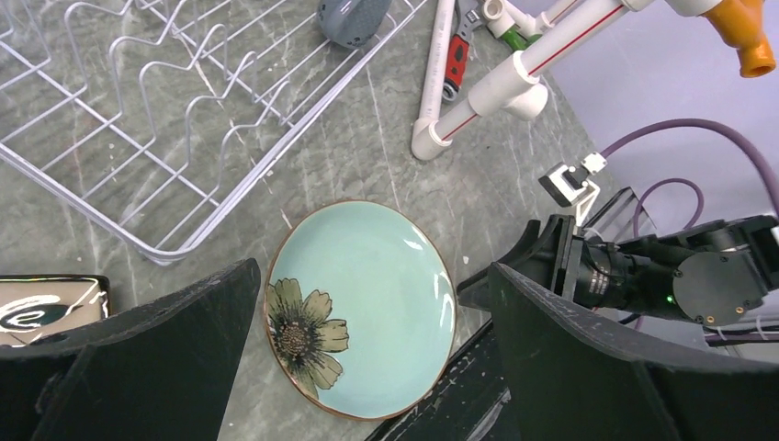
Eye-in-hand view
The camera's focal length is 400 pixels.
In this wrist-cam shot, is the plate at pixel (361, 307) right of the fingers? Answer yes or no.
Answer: no
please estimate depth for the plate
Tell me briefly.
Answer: The plate appears at a camera distance of 385 mm.
